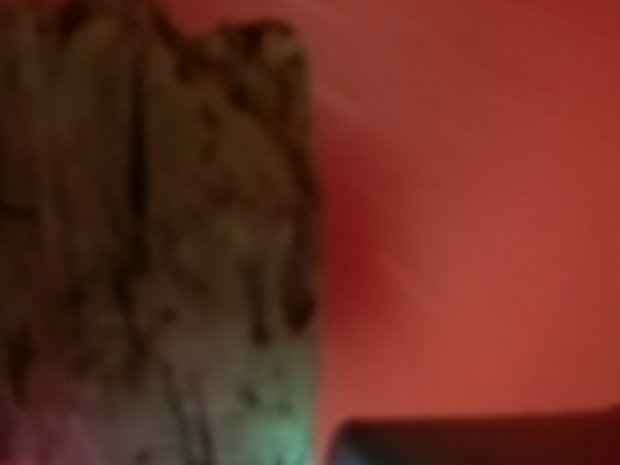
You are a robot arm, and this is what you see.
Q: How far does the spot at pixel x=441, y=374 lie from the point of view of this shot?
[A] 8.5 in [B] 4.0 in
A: [B]
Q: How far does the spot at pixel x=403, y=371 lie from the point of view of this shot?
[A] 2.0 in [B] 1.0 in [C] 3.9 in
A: [C]
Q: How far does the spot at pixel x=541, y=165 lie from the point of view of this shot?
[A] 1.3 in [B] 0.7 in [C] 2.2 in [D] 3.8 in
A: [D]
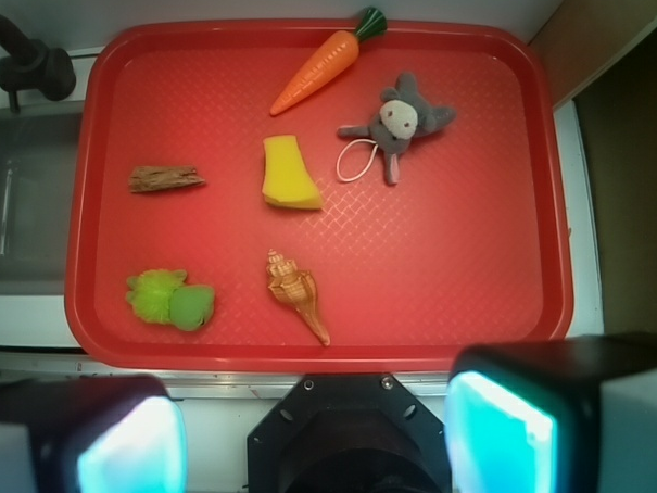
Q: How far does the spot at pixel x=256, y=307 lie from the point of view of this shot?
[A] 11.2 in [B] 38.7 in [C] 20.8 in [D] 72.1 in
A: [A]
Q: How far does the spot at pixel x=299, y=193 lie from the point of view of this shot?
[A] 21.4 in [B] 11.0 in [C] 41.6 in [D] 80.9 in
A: [B]
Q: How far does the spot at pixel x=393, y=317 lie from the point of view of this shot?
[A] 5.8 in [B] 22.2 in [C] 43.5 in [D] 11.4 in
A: [D]
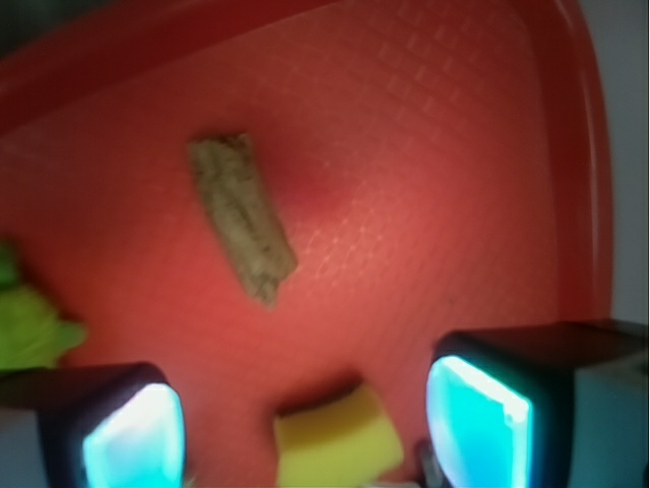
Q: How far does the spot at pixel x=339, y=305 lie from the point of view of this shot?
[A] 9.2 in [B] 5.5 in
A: [B]
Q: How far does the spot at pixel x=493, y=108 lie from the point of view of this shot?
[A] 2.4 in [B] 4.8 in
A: [B]
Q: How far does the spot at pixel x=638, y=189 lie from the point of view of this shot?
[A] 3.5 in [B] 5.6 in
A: [B]
